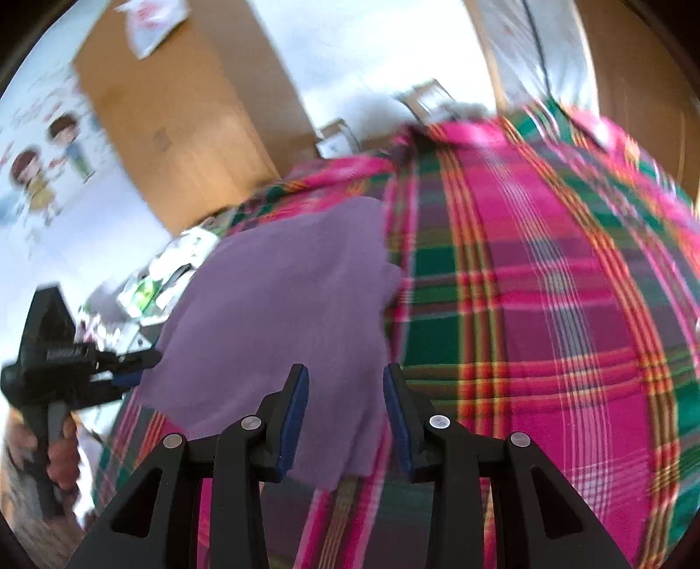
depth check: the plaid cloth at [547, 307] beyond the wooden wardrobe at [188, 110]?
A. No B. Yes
A. No
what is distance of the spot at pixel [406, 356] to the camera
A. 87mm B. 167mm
B. 167mm
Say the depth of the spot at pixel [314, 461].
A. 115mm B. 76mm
A. 115mm
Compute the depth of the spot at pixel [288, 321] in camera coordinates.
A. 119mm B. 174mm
B. 174mm
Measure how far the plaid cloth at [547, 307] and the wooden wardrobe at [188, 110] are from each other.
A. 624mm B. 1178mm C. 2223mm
B. 1178mm
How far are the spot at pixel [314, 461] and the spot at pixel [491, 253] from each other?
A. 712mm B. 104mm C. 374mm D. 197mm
D. 197mm
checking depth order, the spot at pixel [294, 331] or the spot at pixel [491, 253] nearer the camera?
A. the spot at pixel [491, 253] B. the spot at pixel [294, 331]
B. the spot at pixel [294, 331]
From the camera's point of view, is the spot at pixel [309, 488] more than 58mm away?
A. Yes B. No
A. Yes
